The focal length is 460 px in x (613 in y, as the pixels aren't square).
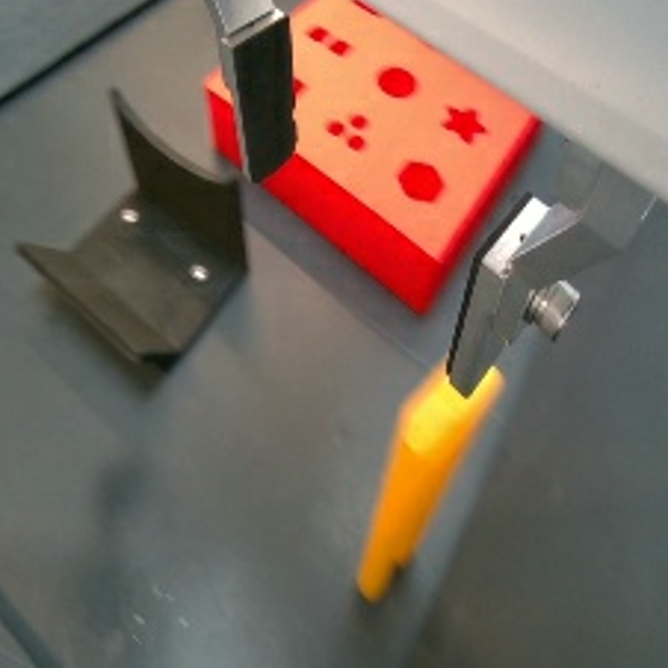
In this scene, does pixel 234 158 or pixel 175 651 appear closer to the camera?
pixel 175 651

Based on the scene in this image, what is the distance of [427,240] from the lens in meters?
0.320

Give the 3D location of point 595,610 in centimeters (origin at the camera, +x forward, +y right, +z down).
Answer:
(20.0, 11.5, 9.2)

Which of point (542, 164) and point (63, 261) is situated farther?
point (542, 164)

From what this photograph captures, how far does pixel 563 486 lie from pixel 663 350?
0.284ft

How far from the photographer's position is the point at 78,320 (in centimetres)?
33.6

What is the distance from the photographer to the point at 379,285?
0.365m

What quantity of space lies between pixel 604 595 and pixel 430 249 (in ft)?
0.599

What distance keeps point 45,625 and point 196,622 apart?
81 mm

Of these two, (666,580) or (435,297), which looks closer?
(666,580)

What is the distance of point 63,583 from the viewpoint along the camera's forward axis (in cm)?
26.0

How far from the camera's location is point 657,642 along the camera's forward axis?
0.587 feet

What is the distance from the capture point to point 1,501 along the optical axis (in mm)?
278

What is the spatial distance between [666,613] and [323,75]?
1.182ft

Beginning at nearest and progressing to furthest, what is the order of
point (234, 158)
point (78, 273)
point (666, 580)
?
point (666, 580) < point (78, 273) < point (234, 158)

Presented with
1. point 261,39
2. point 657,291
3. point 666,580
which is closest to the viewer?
point 261,39

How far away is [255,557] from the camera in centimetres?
27.2

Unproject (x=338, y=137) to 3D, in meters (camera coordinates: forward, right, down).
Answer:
(0.362, 0.004, -0.116)

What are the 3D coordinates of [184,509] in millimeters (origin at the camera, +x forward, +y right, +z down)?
(282, -91, 81)

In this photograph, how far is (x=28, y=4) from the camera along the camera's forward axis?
0.451 m

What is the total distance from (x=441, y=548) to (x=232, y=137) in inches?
11.72

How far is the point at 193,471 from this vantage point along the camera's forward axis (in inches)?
11.52

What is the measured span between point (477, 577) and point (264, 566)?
121 millimetres
